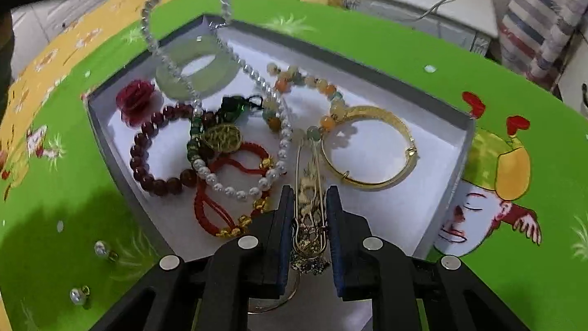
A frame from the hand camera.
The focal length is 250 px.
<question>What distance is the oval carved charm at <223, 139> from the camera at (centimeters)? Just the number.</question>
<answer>16.3</answer>
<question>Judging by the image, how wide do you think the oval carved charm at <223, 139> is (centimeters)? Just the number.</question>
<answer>2.5</answer>
